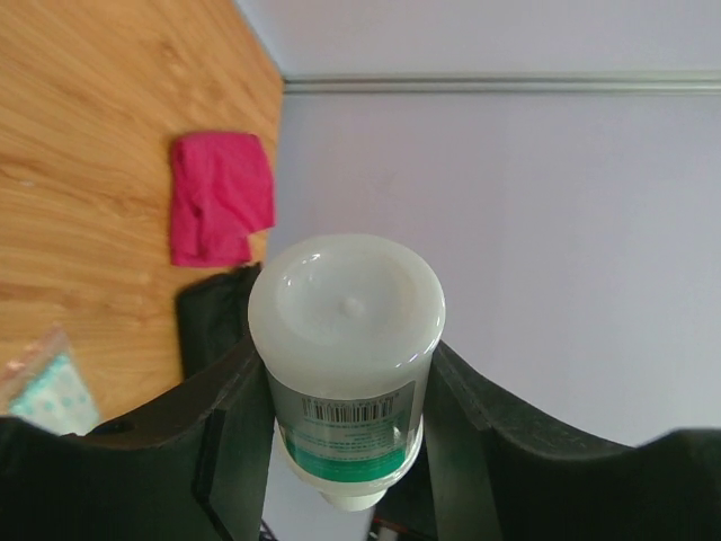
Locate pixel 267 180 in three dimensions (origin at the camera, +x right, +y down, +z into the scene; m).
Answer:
(-0.144, -0.138, 0.750)

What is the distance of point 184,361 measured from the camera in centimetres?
61.3

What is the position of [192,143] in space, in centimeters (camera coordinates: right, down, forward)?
(-19.9, -14.9, 57.0)

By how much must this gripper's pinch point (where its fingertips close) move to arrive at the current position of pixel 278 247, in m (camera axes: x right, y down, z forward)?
(-0.157, -0.065, 0.802)

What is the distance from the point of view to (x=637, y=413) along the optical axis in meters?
0.817

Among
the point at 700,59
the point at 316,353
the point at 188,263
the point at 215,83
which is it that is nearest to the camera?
the point at 316,353

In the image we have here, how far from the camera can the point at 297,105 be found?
3.203ft

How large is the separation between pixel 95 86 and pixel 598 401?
852mm

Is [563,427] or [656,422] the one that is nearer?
[563,427]

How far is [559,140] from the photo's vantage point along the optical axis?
885 millimetres

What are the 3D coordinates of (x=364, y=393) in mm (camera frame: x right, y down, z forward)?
(1, 27, 107)

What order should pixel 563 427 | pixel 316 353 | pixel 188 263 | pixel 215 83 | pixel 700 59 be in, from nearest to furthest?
pixel 563 427
pixel 316 353
pixel 188 263
pixel 215 83
pixel 700 59

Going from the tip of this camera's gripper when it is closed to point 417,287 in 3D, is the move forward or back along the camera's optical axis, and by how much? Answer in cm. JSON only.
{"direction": "back", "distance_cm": 3.2}

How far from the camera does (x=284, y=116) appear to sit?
0.978m

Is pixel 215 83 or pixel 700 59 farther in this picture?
pixel 700 59

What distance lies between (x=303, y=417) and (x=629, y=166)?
3.004 feet

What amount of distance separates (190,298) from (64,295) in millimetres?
196

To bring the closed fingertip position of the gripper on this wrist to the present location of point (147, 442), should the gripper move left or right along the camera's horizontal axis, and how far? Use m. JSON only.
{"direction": "left", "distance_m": 0.022}

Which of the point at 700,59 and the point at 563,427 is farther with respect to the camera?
the point at 700,59

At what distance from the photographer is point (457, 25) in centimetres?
75.7

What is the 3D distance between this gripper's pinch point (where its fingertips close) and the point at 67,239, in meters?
0.369

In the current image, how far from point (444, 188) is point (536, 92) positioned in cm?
24.3

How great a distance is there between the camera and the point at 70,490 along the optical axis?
0.143 feet

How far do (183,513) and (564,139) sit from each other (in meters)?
0.948

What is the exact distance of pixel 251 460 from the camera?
4.14 inches

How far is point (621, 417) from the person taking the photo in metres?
0.820

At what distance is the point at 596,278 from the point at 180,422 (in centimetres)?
89.2
